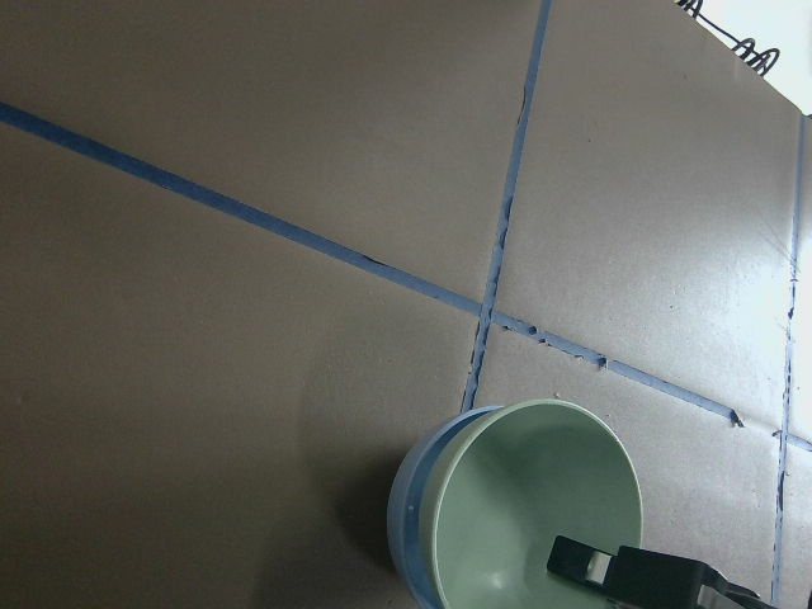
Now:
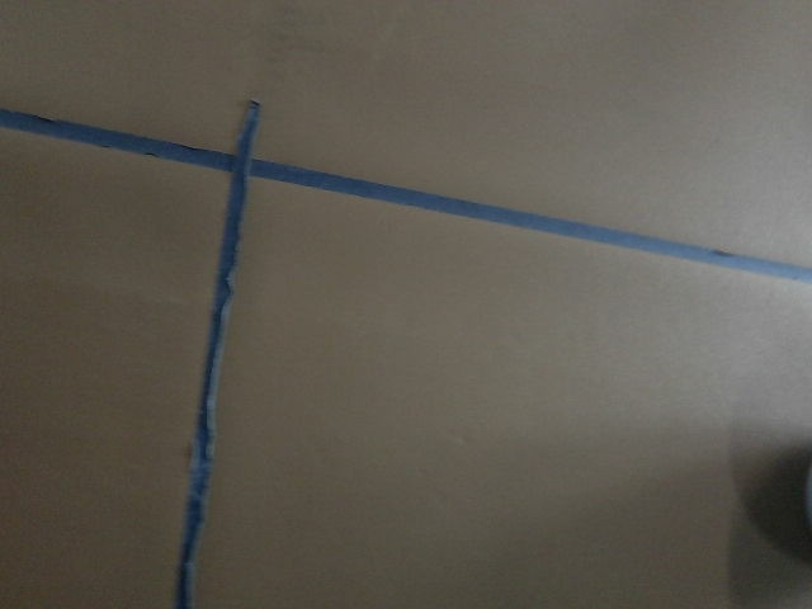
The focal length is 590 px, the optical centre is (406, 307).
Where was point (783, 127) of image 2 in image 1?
[492, 156]
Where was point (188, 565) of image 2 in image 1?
out of view
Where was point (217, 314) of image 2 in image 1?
out of view
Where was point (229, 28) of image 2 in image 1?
out of view
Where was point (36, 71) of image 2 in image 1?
out of view
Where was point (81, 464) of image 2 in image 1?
out of view
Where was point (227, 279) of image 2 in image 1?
out of view
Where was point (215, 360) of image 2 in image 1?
out of view
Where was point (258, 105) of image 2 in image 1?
out of view
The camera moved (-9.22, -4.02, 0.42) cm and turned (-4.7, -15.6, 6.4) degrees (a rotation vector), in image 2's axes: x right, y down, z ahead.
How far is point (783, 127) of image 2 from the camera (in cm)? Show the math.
In image 1: (492, 156)
Lens distortion: small
Without the rotation = (492, 156) rotated by (4.7, 15.6, -6.4) degrees = (649, 69)
Parallax in x = 649 - 783 = -134 px
Pixels from centre = 649 - 406 = 243 px
Depth = (focal length × move right - pixels from centre × move ahead) / parallax = (590 × (-9.22) - 243 × 0.42) / (-134) = (-5439.8 - 102.06) / (-134) = -5541.86 / (-134) = 41.4 cm
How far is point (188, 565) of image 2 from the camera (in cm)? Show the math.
In image 1: out of view, so can't triangulate
Estimated depth ≈ 29.6 cm
